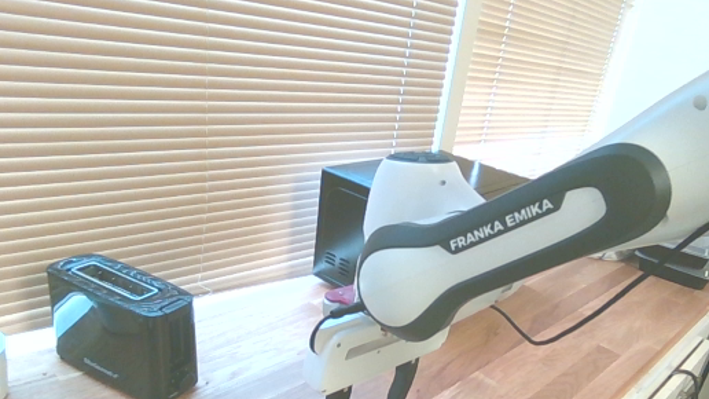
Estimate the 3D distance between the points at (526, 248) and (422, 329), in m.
0.11
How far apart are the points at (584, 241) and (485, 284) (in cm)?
7.7
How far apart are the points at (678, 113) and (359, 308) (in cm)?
34.9
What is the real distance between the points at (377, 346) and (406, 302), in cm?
19.4
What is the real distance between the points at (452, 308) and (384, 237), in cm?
8.1
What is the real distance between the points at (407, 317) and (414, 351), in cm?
23.6
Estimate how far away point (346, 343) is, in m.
0.57
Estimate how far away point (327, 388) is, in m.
0.58
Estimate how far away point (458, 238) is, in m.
0.40
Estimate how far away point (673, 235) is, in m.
0.36
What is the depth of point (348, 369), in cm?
58.7
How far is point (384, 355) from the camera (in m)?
0.62
